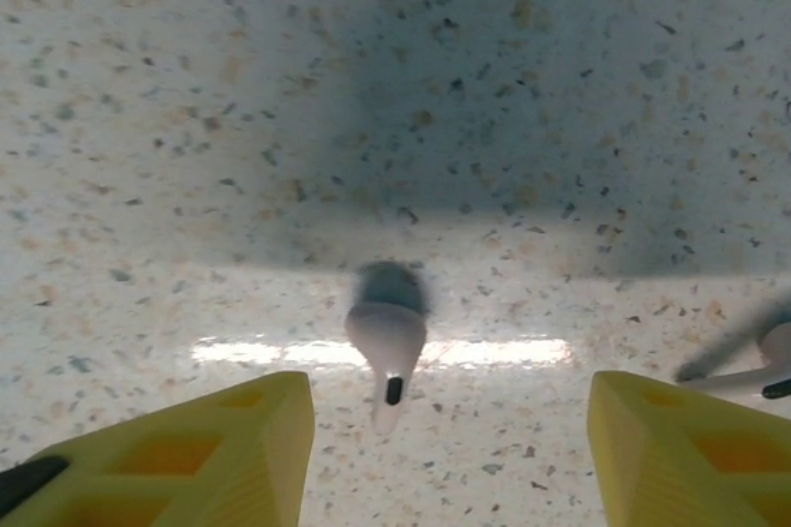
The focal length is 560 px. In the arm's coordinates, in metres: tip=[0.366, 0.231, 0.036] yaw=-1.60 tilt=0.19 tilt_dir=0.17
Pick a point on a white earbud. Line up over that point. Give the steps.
White earbud: pixel (386, 336)
Going straight down, the gripper lands at: (453, 326)
Gap right in the picture ≈ -0.012 m
Gap up in the picture ≈ 0.004 m
Picture right, in the arm's axes = (cos(yaw), sin(yaw)) = (cos(-1.60), sin(-1.60)) = (-0.029, -1.000)
Picture up, in the arm's axes = (-sin(yaw), cos(yaw)) = (1.000, -0.029)
Move = gap right * picture right + gap up * picture up = -0.012 * (-0.029, -1.000) + 0.004 * (1.000, -0.029) = (0.004, 0.012) m
Target = tip + move = (0.366, 0.231) + (0.004, 0.012) = (0.370, 0.243) m
Length of the move = sqrt(0.004^2 + 0.012^2) = 0.013 m
Already lined up (within 0.02 m)? 0.013 < 0.02, so yes
